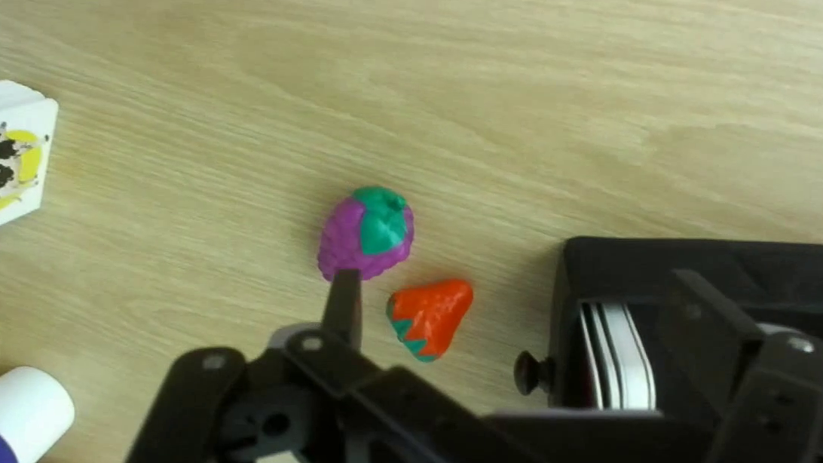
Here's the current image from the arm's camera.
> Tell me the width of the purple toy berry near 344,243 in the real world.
5.1 centimeters
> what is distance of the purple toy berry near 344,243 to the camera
29.5 centimeters
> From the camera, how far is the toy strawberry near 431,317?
31.0 centimeters
